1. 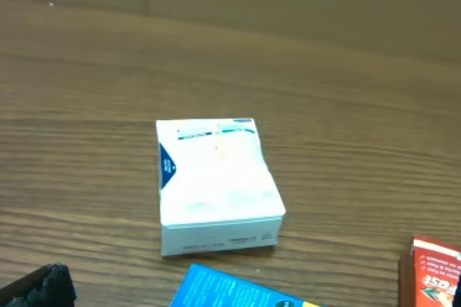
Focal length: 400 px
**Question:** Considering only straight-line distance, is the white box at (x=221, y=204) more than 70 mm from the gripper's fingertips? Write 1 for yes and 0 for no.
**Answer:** 1

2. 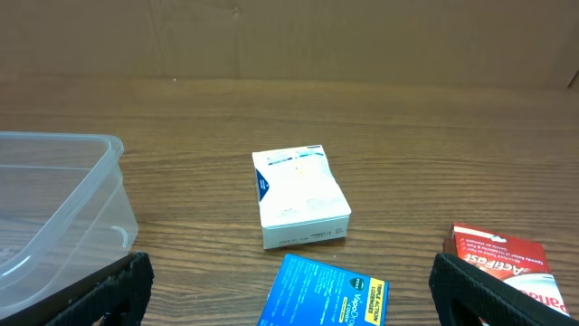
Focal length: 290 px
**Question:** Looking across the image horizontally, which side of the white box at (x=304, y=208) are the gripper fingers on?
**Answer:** Left.

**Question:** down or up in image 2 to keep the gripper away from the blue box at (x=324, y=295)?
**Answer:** Up.

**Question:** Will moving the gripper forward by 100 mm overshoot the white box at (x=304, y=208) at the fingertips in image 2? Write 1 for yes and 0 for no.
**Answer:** 0

